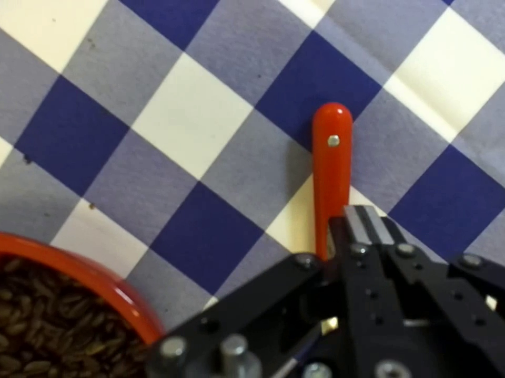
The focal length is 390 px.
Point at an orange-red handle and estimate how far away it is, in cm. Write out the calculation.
Position in the image: (331, 124)
Edge pixels: (313, 181), (350, 181)
Span in the image = 350 - 313 = 37 px
Real span ≈ 1.6 cm
Depth = focal length · real span / span in the image = 390 · 1.6 / 37 = 16.9 cm
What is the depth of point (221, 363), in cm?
8.4
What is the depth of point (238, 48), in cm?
17.3
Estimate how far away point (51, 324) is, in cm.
17.9
